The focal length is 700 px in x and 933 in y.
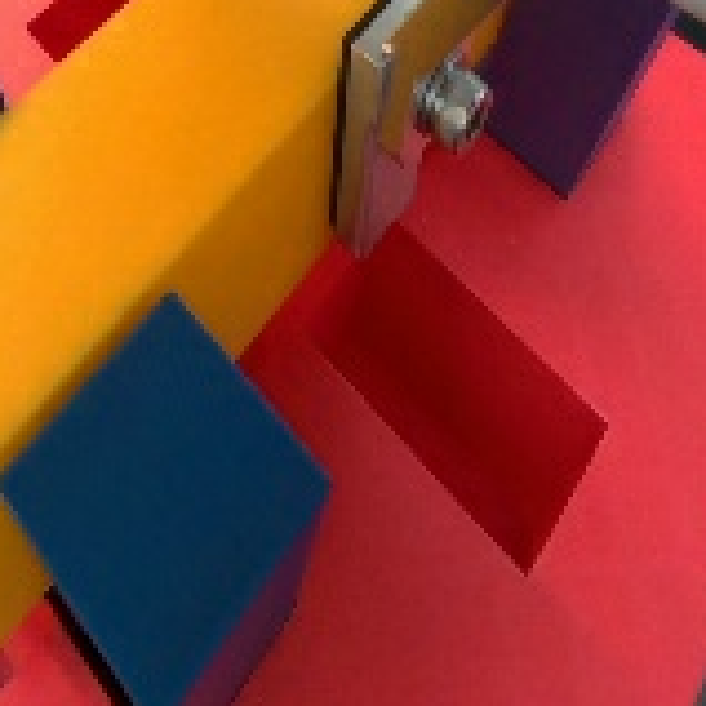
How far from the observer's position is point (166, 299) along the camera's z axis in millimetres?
94

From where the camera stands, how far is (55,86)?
10.5cm

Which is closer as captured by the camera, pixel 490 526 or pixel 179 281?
pixel 179 281

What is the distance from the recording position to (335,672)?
13.2 cm

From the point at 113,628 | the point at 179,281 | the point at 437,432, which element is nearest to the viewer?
the point at 113,628

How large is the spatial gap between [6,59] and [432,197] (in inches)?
4.62

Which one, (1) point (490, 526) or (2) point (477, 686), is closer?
(2) point (477, 686)

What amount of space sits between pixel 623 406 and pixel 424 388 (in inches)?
2.15

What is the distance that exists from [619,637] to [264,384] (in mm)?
79

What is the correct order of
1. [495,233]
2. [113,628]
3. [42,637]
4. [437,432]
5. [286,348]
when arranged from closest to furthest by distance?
[113,628]
[42,637]
[286,348]
[495,233]
[437,432]

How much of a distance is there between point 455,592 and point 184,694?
2.95 inches

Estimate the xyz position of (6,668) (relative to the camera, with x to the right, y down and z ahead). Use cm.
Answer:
(-6.8, 4.7, 13.2)

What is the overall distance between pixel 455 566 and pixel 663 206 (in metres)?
0.094

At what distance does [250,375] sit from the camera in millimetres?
151

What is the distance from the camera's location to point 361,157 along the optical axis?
0.119 metres

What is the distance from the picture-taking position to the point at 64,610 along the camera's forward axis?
0.135m

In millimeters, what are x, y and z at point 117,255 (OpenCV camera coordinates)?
(-33, -10, 94)

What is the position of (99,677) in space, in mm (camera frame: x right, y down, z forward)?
(-48, 46, 128)

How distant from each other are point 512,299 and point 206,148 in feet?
0.295

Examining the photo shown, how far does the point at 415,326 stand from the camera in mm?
189

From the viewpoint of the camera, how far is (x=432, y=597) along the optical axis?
0.462 ft

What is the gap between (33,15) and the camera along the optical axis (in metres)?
0.180

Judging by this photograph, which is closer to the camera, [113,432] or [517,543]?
[113,432]
